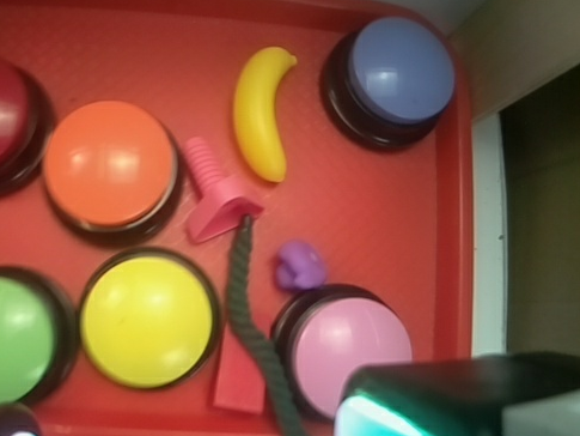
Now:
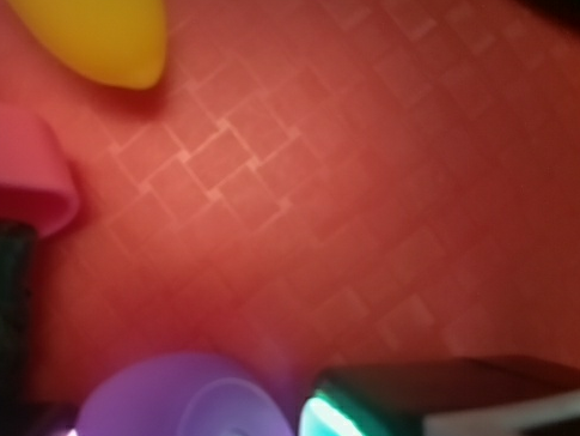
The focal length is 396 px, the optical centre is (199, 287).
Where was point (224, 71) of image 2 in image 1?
[291, 176]
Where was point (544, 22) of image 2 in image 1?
[374, 152]
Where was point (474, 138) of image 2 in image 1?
[354, 187]
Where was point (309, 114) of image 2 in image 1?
[312, 185]
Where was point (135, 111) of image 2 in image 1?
[270, 187]
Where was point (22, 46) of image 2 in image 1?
[239, 171]
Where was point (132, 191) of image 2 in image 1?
[271, 206]
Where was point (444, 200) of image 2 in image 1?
[348, 204]
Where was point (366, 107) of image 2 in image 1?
[326, 182]
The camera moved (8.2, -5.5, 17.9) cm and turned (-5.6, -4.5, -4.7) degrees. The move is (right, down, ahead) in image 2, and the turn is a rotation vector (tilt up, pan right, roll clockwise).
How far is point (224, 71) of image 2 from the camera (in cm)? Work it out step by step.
Match in image 1: (291, 176)
Lens distortion: small
With the camera's turn undone = (291, 176) rotated by (5.6, 4.5, 4.7) degrees = (339, 140)
Shift in x = 339 − 224 = 115 px
Pixels from centre = 339 − 199 = 140 px
Depth = (focal length × move right − pixels from centre × move ahead) / shift = (396 × 8.2 − 140 × 17.9) / 115 = (3247.2 − 2506) / 115 = 741.2 / 115 = 6.4 cm
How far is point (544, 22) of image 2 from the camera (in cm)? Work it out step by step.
Match in image 1: (374, 152)
Lens distortion: too large to triangulate
Depth by eye ≈ 6.3 cm
